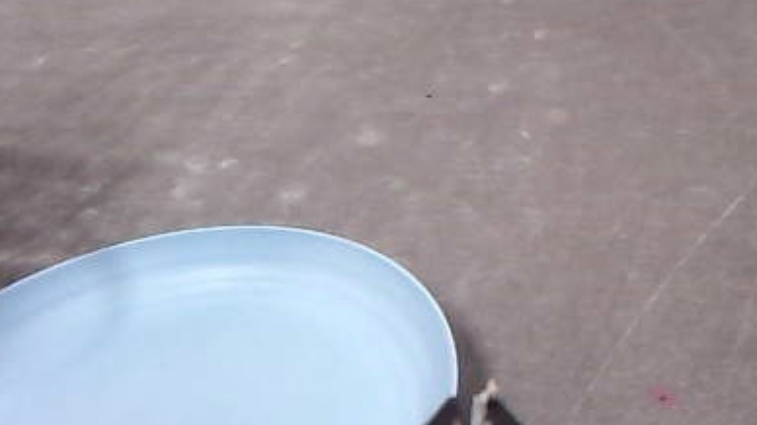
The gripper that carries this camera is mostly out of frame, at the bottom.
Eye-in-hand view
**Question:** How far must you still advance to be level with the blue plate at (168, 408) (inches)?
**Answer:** That'd be 6.1 in.

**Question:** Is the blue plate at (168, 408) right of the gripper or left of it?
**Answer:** Hmm, left.

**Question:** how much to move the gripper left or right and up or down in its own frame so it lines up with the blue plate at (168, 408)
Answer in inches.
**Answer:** The gripper should go 4.2 in to the left and 3.6 in down.

